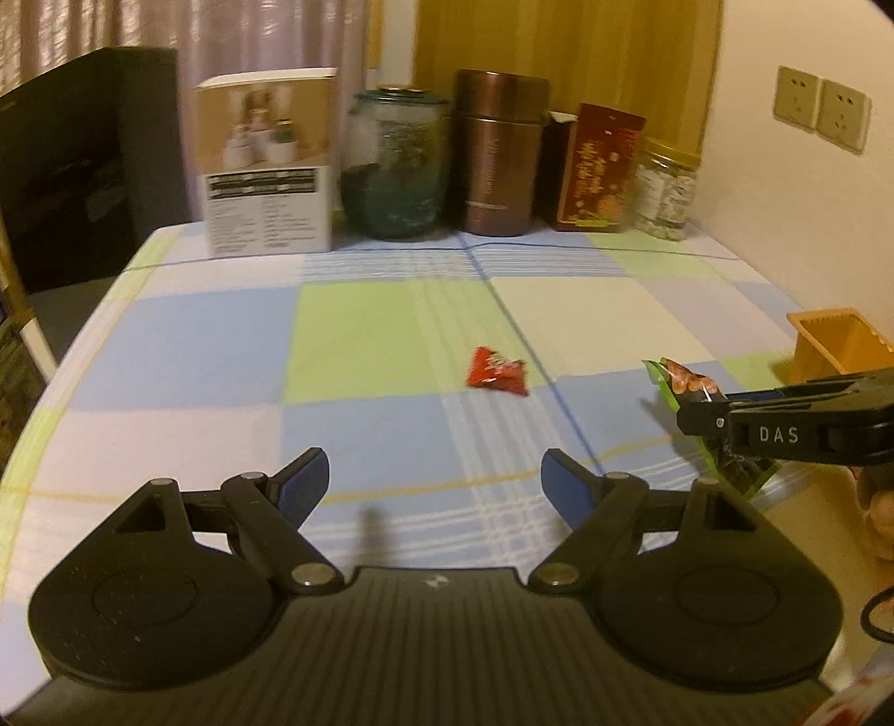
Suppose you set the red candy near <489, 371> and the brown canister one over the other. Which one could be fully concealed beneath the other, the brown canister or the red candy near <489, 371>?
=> The red candy.
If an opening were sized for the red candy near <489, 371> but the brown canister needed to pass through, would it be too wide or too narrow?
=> Too narrow.
